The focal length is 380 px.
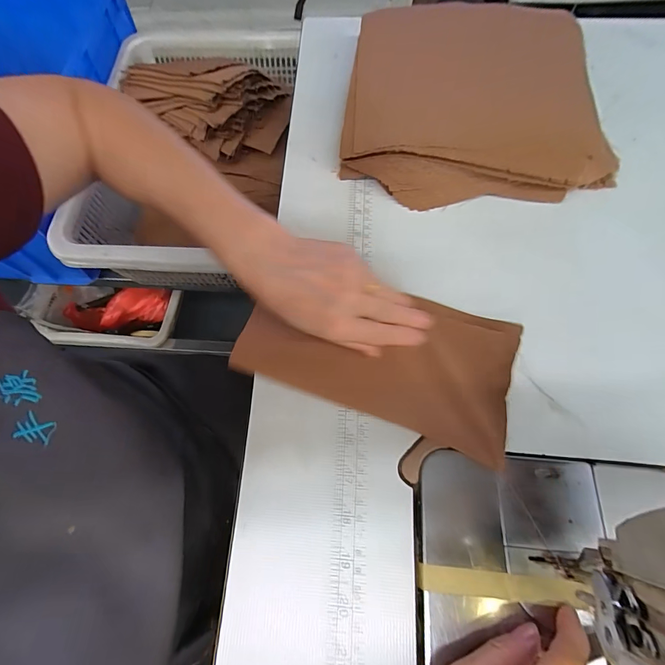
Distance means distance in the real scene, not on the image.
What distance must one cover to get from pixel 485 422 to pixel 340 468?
0.108 meters

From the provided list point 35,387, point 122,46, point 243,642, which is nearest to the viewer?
point 35,387

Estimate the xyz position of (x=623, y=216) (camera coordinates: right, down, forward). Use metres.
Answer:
(0.267, -0.108, 0.371)

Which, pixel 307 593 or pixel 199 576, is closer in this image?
pixel 307 593

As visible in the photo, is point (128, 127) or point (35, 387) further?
point (128, 127)

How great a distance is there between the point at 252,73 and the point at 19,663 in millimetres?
617

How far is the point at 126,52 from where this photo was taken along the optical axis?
61.3cm

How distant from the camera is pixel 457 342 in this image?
0.982ft

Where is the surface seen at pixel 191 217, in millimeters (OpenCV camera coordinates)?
(-103, -83, 262)

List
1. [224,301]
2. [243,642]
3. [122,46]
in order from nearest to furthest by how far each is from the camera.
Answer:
[243,642], [122,46], [224,301]

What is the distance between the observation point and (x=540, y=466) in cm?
27.6

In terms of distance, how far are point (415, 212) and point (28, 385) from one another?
0.323m

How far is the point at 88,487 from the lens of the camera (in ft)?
0.626

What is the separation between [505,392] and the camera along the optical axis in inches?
11.15

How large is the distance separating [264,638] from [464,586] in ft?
0.420

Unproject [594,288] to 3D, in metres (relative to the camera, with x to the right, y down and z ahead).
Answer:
(0.222, -0.038, 0.342)

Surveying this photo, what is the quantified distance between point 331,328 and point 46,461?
0.176 meters

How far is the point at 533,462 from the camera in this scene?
27.7cm

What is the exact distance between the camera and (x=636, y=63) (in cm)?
44.2

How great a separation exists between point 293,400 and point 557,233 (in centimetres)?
27.7

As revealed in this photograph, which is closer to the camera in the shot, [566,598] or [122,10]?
[566,598]

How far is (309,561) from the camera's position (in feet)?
0.812

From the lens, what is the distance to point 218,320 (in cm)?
115.7
